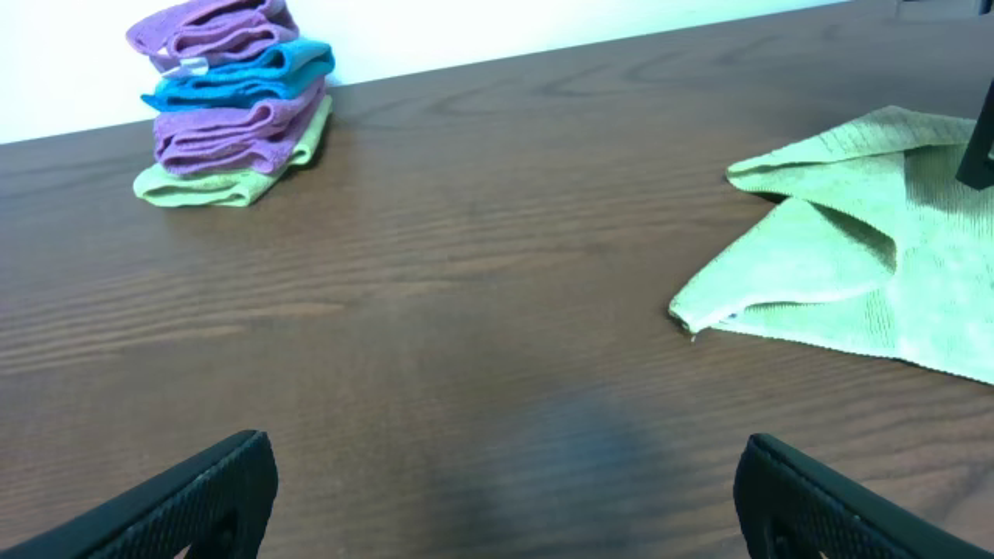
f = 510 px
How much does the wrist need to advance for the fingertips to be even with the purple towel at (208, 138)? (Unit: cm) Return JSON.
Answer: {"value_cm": 33.6}
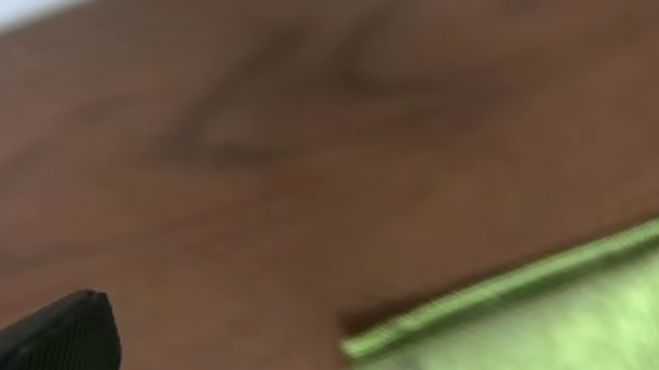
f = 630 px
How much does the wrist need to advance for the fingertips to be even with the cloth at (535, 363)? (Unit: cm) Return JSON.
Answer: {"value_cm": 11.8}
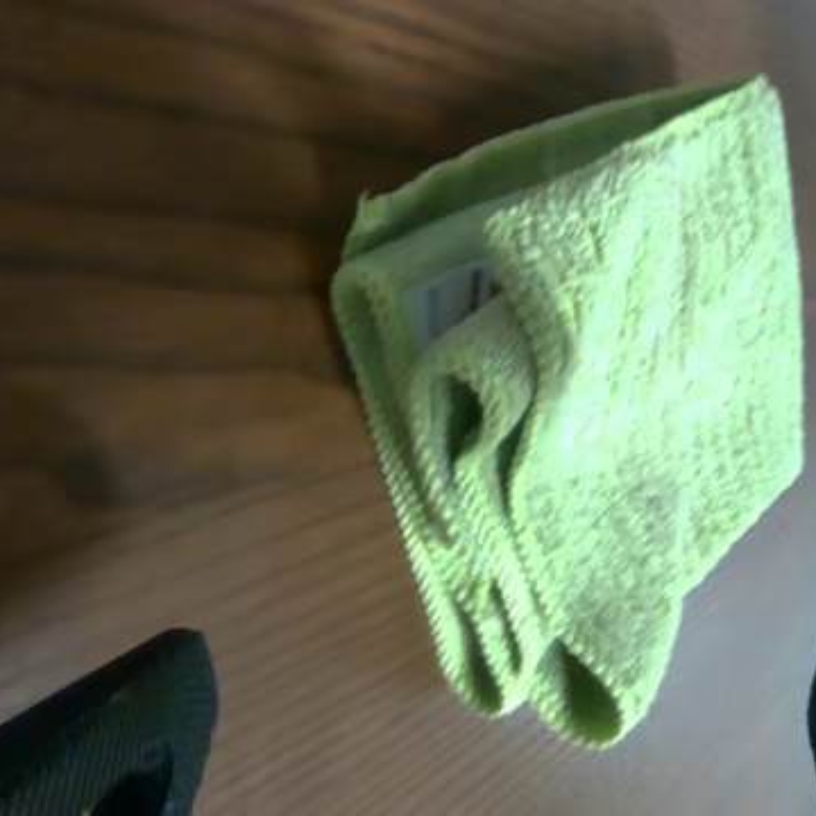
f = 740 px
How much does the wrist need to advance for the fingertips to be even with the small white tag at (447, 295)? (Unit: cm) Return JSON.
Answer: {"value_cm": 6.0}
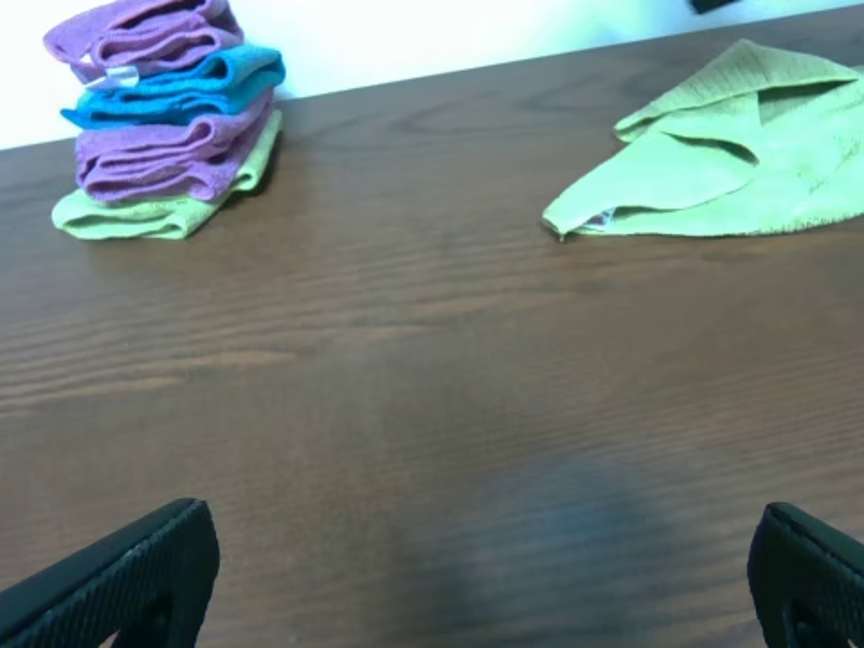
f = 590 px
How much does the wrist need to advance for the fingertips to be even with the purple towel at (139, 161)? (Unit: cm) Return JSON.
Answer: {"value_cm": 33.6}
